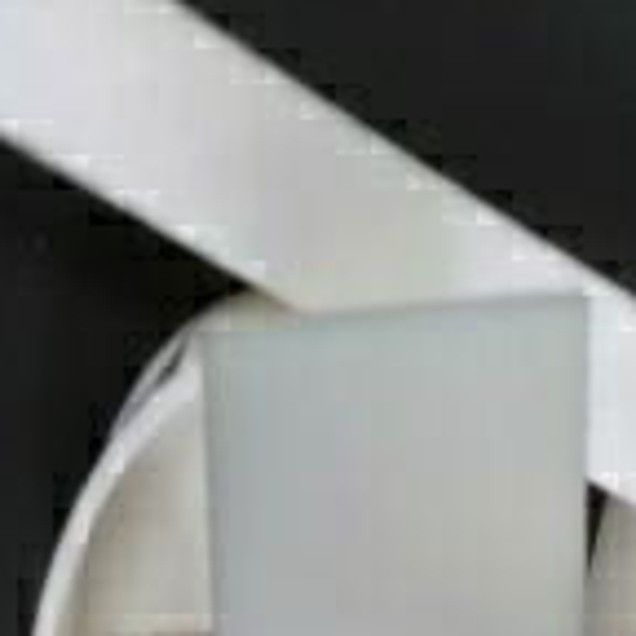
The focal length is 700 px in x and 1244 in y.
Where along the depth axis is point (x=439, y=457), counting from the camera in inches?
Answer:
2.9 in
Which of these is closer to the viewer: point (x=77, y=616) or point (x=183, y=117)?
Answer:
point (x=183, y=117)
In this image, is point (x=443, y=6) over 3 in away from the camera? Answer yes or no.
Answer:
yes
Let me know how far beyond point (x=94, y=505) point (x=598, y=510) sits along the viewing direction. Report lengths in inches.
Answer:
1.0 in
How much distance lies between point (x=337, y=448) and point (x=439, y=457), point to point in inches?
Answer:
0.4 in
